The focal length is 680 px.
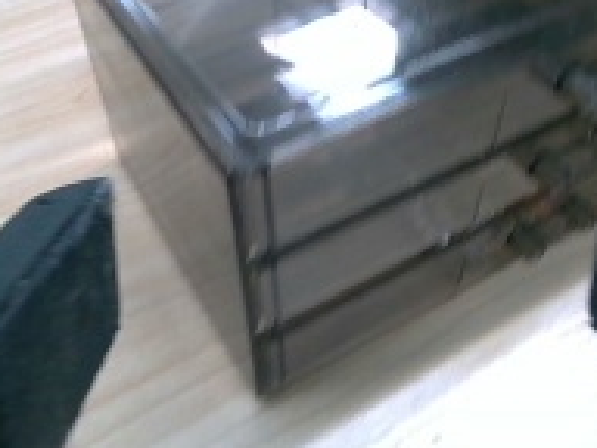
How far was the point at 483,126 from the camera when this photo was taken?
0.183 m

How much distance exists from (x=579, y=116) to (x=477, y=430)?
0.102 meters

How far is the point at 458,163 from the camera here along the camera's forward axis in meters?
0.189

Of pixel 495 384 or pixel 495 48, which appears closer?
pixel 495 48

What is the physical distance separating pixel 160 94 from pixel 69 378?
0.318 feet

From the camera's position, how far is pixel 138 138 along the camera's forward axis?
226mm

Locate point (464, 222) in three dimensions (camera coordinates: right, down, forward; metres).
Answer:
(0.052, -0.001, 0.214)

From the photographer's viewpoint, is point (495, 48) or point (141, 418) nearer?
point (495, 48)

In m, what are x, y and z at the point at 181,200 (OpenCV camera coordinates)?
(-0.034, -0.007, 0.197)

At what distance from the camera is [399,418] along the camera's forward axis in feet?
0.711

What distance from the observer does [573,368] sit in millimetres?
227

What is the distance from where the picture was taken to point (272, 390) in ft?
0.720

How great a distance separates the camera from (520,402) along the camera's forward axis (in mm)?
219

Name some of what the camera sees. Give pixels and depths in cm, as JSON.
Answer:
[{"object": "box", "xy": [433, 70], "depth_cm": 16.6}]

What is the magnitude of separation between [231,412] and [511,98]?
5.03 inches

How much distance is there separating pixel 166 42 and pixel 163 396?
11.4 cm

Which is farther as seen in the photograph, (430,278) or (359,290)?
(430,278)

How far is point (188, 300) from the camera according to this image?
24.5 cm
